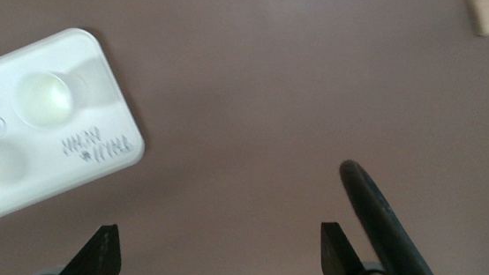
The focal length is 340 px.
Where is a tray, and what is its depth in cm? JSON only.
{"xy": [91, 147], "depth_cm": 53.6}
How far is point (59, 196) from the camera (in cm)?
55.1
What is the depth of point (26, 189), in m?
0.545
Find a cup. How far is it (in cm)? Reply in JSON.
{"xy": [43, 98], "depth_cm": 52.1}
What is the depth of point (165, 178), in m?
0.552
